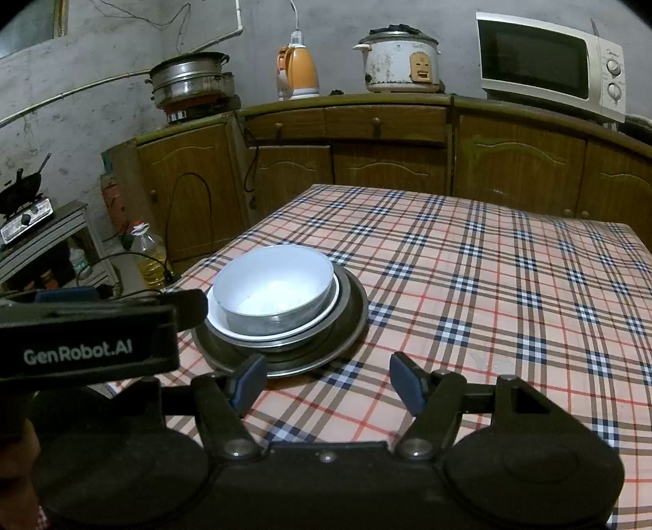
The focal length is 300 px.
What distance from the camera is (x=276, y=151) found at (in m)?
1.005

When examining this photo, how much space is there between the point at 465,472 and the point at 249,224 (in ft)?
4.249

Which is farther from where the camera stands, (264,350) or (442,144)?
(442,144)

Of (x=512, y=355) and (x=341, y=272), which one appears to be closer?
(x=512, y=355)

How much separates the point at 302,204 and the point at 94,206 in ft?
5.537

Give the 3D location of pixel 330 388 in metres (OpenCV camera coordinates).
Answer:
(0.004, 0.099, 0.284)

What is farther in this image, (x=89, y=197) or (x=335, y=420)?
(x=89, y=197)

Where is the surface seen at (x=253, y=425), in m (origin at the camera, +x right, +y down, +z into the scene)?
(-0.067, 0.126, 0.251)

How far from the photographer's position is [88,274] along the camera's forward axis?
1114 millimetres

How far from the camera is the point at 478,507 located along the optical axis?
0.036 metres

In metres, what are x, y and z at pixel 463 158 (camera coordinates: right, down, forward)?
(0.373, -0.349, 0.716)

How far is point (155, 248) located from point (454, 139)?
1176mm

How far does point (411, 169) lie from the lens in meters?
0.815

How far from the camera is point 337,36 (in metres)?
1.041

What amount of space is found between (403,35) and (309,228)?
75.0 cm

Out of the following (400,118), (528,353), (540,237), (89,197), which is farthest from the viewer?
(89,197)

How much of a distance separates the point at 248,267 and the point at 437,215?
0.413 metres

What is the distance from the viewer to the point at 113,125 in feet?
4.689

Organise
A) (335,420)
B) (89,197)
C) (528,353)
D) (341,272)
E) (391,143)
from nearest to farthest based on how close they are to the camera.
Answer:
(335,420), (528,353), (341,272), (391,143), (89,197)

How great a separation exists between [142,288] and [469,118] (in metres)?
1.514

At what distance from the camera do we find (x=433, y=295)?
38.5 centimetres

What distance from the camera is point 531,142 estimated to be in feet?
1.918

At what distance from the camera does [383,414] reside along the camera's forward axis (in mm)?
254
